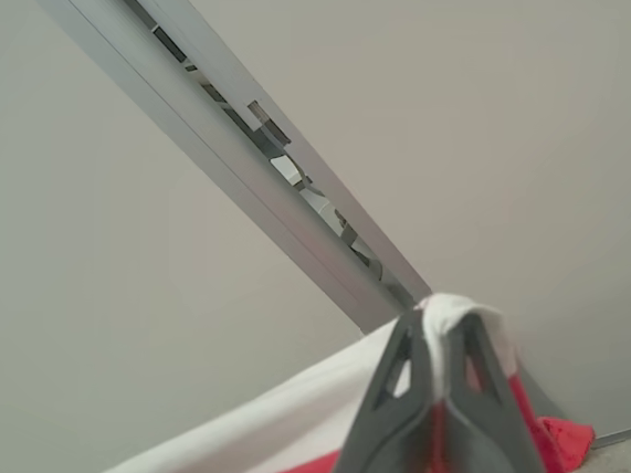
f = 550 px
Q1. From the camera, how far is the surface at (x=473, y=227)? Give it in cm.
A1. 34.0

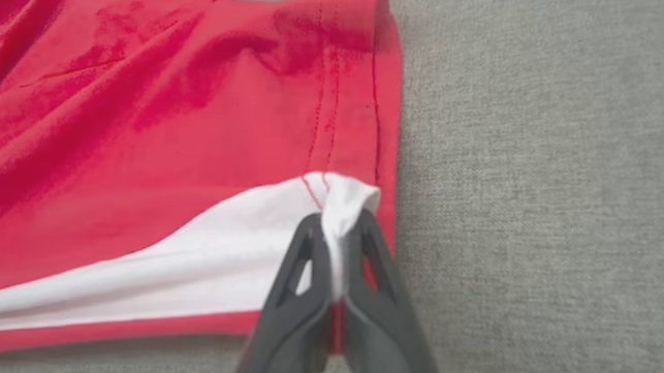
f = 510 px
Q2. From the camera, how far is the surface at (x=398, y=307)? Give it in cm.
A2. 8.1

